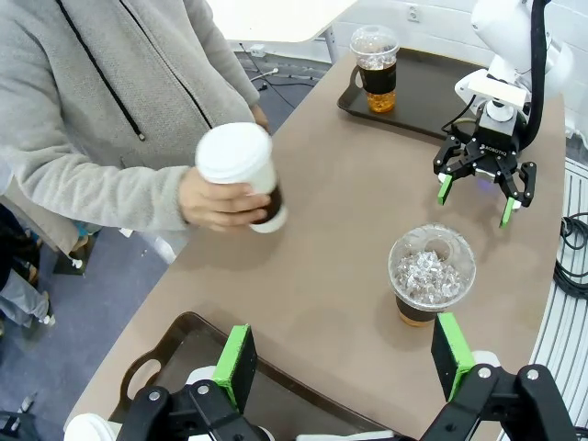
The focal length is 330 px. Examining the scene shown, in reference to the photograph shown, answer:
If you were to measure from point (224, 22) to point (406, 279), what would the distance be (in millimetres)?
1295

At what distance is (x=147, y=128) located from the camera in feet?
1.714

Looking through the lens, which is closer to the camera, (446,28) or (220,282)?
(220,282)

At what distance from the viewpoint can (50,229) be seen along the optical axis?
1.602 m

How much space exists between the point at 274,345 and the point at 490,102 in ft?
1.495

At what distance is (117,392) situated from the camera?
0.461 metres

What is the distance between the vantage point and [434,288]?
317mm

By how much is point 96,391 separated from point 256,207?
44.4cm

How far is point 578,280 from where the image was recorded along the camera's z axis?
1.599 ft

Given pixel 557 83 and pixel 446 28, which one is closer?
pixel 557 83

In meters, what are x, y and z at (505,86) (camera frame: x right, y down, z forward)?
(0.262, -0.171, 0.325)

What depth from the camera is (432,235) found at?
33.7 cm

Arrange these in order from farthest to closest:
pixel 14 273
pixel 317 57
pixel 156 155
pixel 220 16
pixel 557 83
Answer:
pixel 317 57, pixel 14 273, pixel 220 16, pixel 156 155, pixel 557 83

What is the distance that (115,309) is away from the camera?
5.234 feet

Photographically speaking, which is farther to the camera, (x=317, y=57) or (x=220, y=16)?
(x=317, y=57)

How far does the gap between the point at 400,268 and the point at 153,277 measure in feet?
5.193

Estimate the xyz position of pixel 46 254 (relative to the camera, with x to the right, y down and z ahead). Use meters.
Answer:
(-1.818, 0.211, 1.964)

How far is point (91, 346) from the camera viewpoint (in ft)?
4.944

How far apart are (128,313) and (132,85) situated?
1431 mm

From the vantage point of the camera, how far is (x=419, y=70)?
710 millimetres

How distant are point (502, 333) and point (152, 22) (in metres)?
0.716

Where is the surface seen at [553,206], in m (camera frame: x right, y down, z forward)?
(0.456, -0.033, 0.455)

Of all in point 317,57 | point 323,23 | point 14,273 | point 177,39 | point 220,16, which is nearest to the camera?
point 177,39
